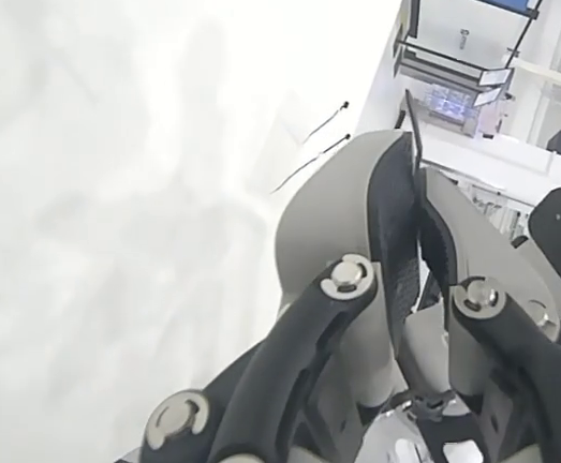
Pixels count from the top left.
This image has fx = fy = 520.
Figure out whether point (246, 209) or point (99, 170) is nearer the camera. point (99, 170)
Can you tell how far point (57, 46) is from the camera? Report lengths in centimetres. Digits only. 18.6
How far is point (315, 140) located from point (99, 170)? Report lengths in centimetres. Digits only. 34.8
